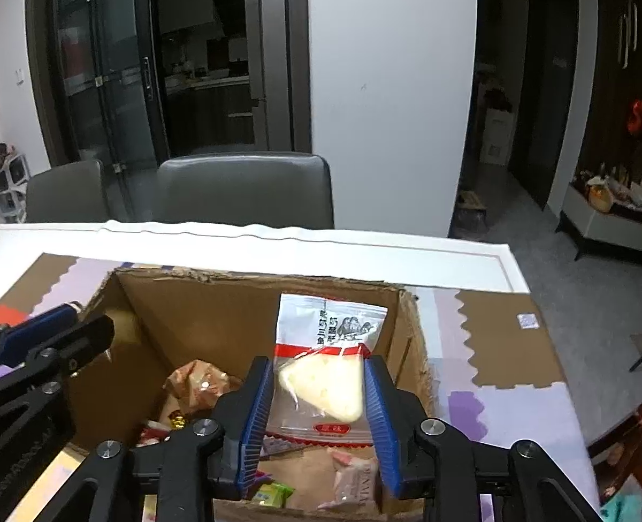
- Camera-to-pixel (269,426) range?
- 106mm
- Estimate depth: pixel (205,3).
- 2444mm
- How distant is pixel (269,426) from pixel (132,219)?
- 1939mm
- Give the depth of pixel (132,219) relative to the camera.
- 1692mm
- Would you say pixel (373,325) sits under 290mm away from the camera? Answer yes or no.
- yes
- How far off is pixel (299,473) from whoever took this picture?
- 236mm
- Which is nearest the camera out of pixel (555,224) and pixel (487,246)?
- pixel (487,246)
